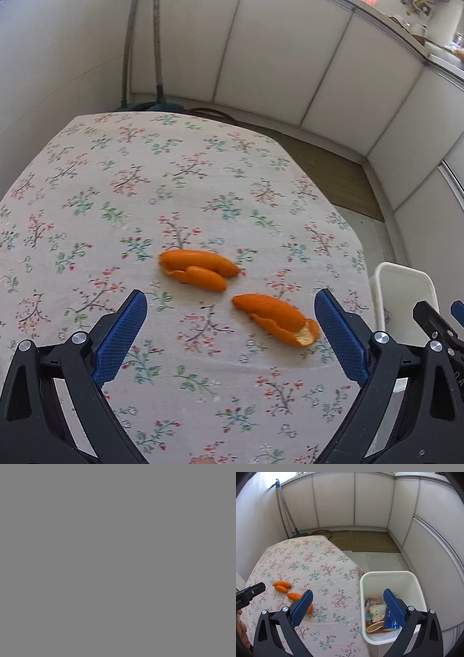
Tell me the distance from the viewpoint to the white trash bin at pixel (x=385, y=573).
10.9 in

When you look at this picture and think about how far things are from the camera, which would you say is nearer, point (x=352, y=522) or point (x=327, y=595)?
point (x=327, y=595)

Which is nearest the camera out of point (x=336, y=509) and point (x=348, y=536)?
point (x=336, y=509)

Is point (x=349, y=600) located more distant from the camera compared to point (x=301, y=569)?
no

